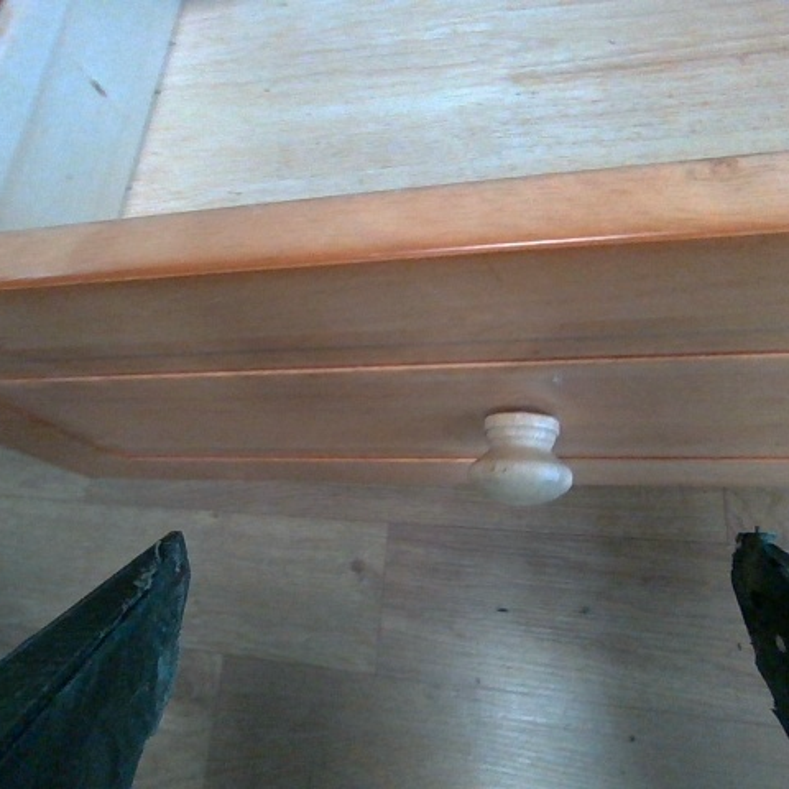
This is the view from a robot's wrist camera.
Q1. Approach-axis distance from fingertips to the round knob at <520, 472>, please.
A1. 0.043m

Q2. How far must the arm move sideways so the gripper is aligned with the round knob at <520, 472>?
A2. Right by 0.020m

